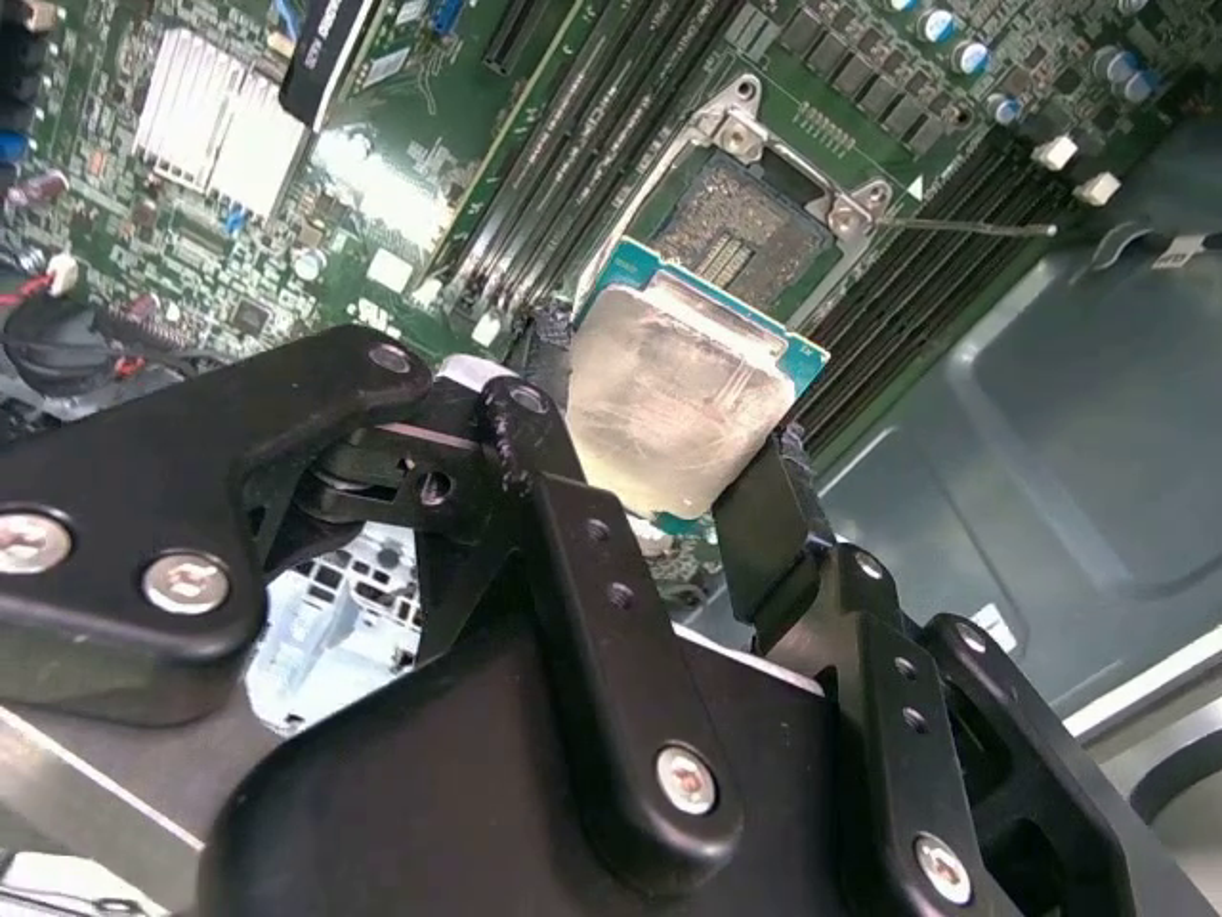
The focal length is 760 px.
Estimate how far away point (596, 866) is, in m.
0.059
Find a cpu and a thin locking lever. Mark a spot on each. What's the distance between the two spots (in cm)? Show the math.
Cpu: pixel (671, 411), depth: about 14.4 cm
Thin locking lever: pixel (976, 228), depth: about 25.3 cm
Difference in the image plane: about 13.1 cm
Depth difference = 25.3 - 14.4 = 10.9 cm
Straight-line distance = sqrt(difference in the image plane^2 + depth difference^2) = sqrt(13.1^2 + 10.9^2) = 17.0 cm
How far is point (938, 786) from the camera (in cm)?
7.7
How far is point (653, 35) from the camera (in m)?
0.223
